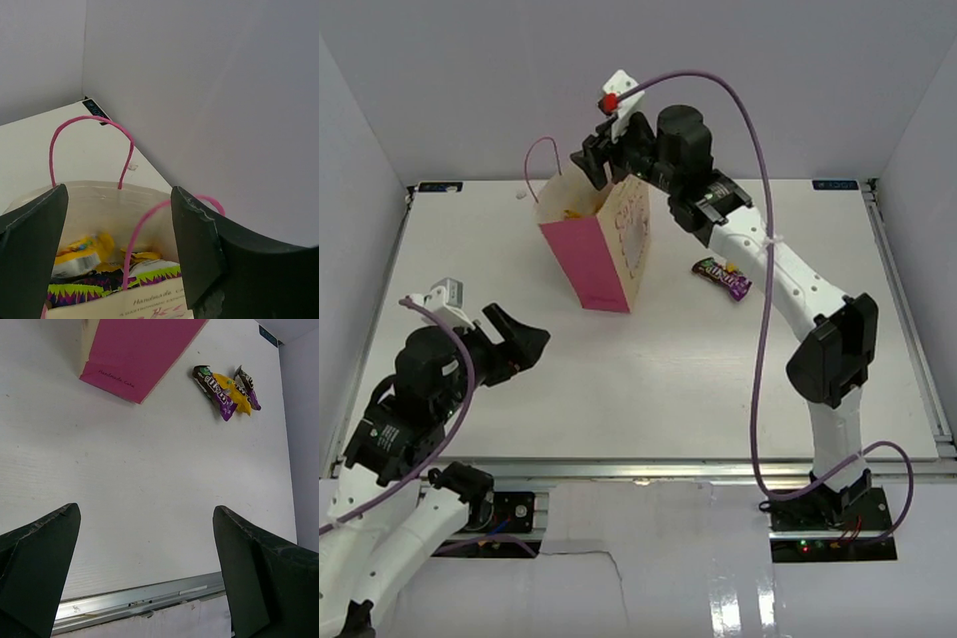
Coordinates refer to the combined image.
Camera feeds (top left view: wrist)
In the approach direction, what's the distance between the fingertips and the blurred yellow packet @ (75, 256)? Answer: Roughly 2.7 centimeters.
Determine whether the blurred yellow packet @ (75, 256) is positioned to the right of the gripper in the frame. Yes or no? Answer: No.
